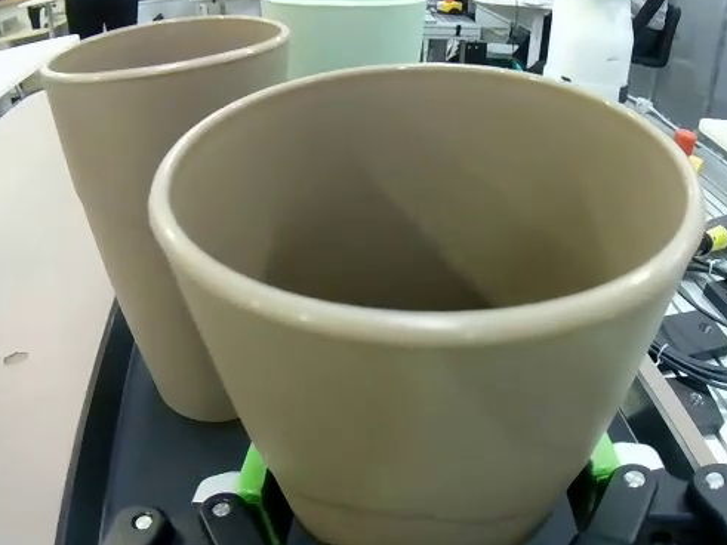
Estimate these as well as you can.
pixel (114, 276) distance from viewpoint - 184 mm
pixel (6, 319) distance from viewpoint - 281 mm
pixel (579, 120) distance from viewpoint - 92 mm
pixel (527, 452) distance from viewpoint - 65 mm
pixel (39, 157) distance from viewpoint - 472 mm
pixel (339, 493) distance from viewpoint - 76 mm
